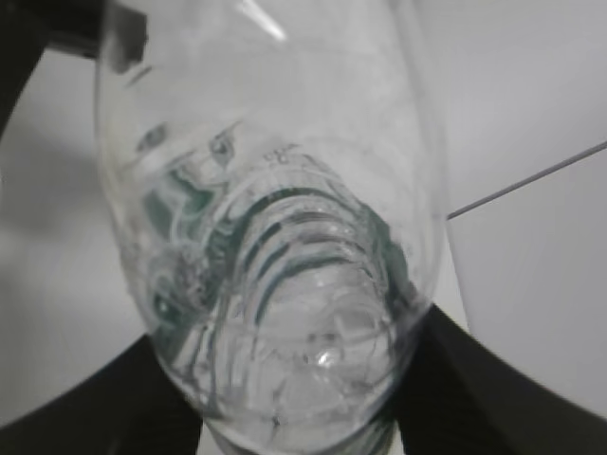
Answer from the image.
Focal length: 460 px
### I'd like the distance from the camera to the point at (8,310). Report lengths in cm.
19

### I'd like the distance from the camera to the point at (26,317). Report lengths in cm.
20

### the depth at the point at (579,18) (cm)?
40

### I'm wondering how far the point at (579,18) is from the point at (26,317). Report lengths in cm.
45

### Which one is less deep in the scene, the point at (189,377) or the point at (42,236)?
point at (189,377)

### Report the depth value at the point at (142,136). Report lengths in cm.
27

